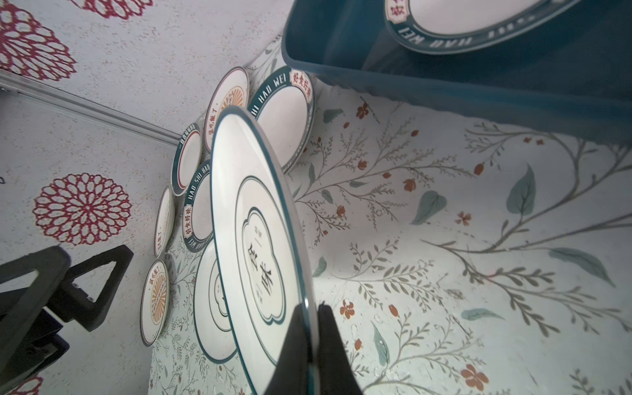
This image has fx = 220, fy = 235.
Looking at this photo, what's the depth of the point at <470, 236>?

Roughly 168 millimetres.

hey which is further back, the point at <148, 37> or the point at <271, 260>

The point at <148, 37>.

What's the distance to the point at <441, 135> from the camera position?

Roughly 194 millimetres.

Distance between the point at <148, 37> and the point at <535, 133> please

Roughly 622 millimetres.

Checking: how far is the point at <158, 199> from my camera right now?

Roughly 672 millimetres.

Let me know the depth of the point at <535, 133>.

Roughly 154 millimetres.

